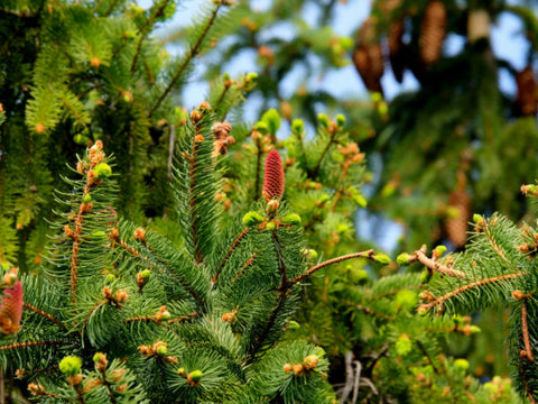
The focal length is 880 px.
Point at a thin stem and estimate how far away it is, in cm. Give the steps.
Location: (186, 60)
Endpoints: (150, 116), (221, 3)
Size in pixels = √((221 - 150)² + (116 - 3)²) = 133 px
True size ≈ 14.0 cm
Depth = focal length · true size / size in pixels = 880 · 14.0 / 133 = 92.6 cm
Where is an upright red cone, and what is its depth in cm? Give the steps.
Location: (272, 177)
Endpoints: (271, 199), (274, 150)
Size in pixels = √((274 - 271)² + (199 - 150)²) = 49 px
True size ≈ 3.8 cm
Depth = focal length · true size / size in pixels = 880 · 3.8 / 49 = 68.2 cm
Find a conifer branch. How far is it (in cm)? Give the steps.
Location: (193, 203)
Endpoints: (195, 134), (196, 263)
Size in pixels = √((196 - 195)² + (263 - 134)²) = 129 px
True size ≈ 10.7 cm
Depth = focal length · true size / size in pixels = 880 · 10.7 / 129 = 73.0 cm
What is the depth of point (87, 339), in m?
0.628
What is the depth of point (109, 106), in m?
0.921
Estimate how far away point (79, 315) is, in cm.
61.3
